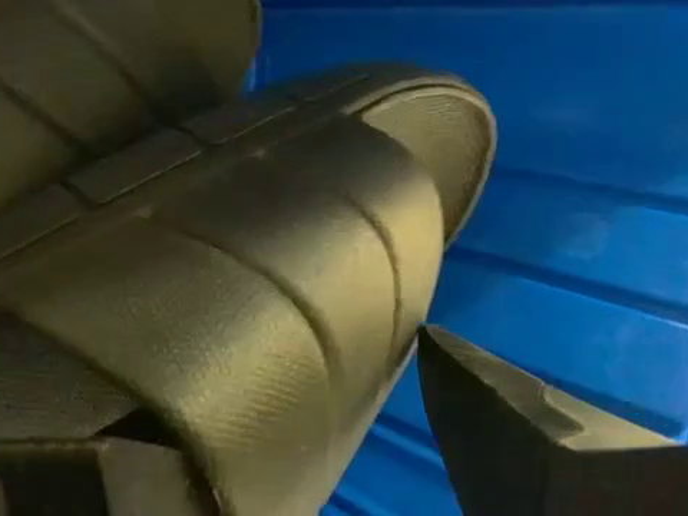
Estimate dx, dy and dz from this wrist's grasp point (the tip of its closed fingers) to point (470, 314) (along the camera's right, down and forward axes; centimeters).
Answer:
(4.3, 0.0, 5.6)

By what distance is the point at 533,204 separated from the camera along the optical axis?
167mm

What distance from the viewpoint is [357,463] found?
16.8cm

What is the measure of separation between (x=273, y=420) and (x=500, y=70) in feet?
0.444

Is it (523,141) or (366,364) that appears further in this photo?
(523,141)

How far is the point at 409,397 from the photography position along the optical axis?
167 millimetres

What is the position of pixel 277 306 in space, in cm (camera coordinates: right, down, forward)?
(-1.0, 0.7, 7.2)

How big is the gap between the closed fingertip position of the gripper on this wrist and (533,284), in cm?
8.2

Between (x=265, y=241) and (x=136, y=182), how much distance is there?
1.07 inches

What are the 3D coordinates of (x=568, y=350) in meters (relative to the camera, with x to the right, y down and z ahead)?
(0.071, 0.029, 0.152)

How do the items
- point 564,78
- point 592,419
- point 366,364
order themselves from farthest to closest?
point 564,78 → point 366,364 → point 592,419

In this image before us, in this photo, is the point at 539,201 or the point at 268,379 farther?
the point at 539,201

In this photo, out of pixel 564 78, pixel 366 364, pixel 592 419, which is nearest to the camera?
pixel 592 419

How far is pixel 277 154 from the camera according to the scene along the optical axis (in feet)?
0.280

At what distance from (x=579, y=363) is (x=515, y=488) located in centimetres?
9.6

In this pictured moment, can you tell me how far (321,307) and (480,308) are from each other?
10.3 centimetres

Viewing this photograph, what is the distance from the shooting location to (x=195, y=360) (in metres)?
0.062

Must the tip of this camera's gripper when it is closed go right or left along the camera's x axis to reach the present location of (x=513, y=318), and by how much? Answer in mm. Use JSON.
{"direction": "right", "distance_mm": 56}

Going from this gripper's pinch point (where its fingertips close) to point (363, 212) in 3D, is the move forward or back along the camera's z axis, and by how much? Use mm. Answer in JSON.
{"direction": "back", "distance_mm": 25}

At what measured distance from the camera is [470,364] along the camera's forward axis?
84 millimetres

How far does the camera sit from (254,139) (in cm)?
8.7

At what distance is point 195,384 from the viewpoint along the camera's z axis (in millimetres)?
61

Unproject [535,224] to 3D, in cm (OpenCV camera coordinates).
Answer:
(6.6, -1.2, 16.6)

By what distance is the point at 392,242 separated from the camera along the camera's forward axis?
8.9 centimetres

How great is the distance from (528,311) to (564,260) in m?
0.021

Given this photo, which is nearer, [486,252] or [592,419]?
[592,419]

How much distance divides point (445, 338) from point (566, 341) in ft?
0.248
